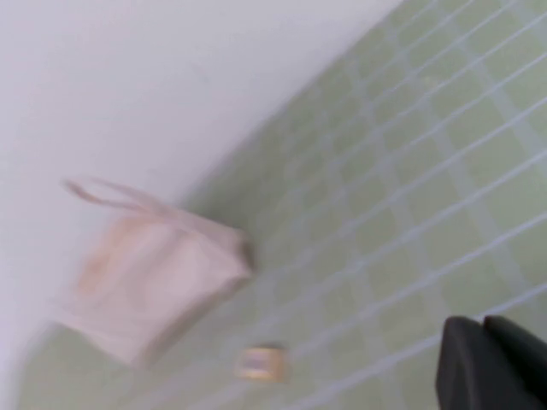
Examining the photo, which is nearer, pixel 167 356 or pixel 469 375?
pixel 469 375

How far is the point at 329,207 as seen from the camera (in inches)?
17.99

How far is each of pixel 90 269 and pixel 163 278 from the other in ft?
0.33

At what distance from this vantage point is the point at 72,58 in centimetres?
55.3

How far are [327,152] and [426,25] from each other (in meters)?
0.15

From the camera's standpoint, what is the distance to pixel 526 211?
0.32m

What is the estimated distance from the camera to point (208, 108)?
61.2 cm

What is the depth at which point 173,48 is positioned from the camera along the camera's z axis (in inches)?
21.93

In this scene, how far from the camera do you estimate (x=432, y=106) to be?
428 mm

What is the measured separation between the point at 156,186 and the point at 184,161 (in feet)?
0.18

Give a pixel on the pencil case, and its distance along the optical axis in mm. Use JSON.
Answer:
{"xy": [149, 277], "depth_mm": 482}

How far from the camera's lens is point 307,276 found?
43.4 centimetres

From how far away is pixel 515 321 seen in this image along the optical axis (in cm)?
28.9

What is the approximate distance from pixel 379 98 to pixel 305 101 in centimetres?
11.9

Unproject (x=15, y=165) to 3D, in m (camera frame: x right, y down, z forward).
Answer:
(-0.313, -0.062, 0.639)

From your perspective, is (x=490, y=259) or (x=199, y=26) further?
(x=199, y=26)

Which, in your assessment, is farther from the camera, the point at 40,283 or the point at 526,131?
the point at 40,283

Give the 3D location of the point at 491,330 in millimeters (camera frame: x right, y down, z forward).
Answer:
(45, 23, 107)
